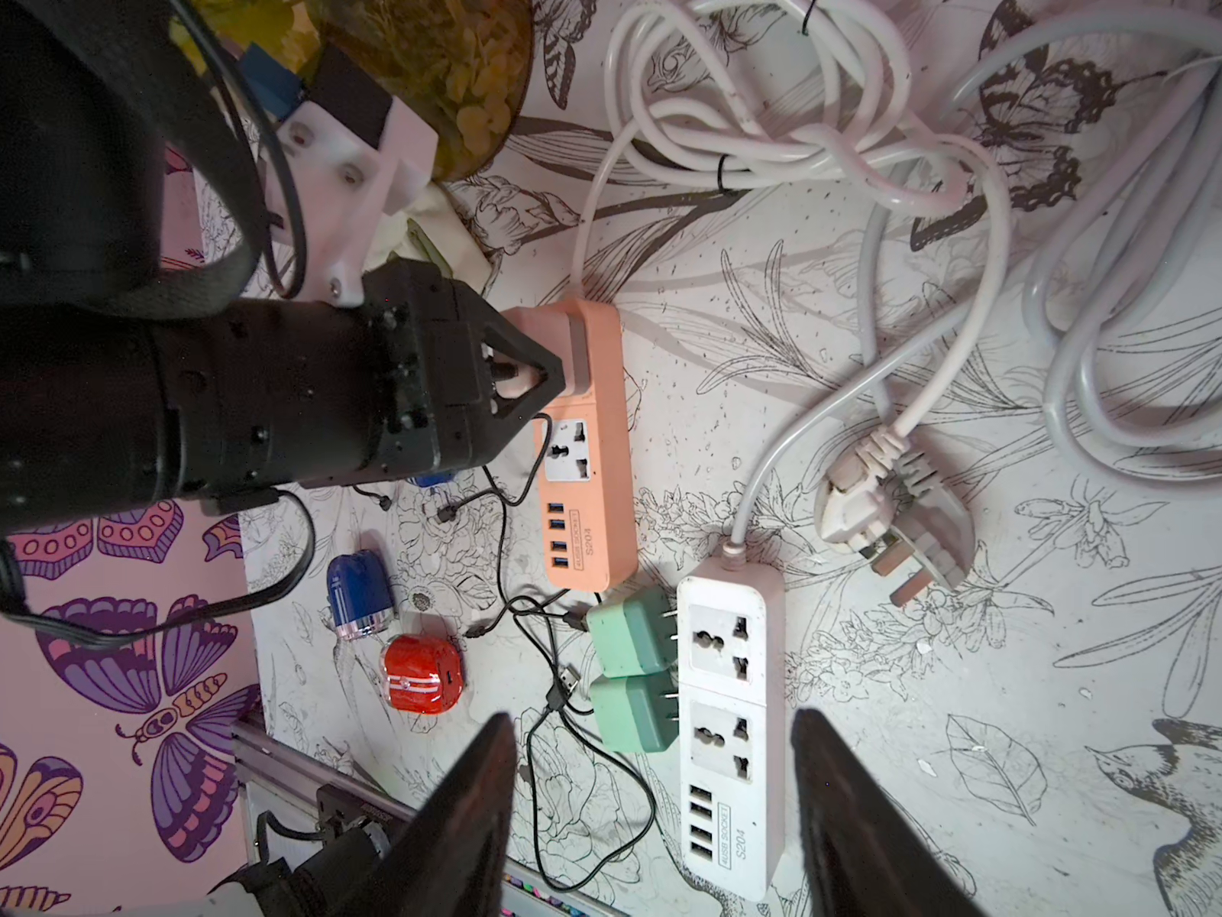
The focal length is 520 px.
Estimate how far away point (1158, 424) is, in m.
0.20
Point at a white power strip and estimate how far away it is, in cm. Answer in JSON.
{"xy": [729, 604], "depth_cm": 25.8}
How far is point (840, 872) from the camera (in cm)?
7.6
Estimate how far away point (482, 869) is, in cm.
7.9
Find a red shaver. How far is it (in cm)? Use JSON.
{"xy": [420, 675], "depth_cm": 39.9}
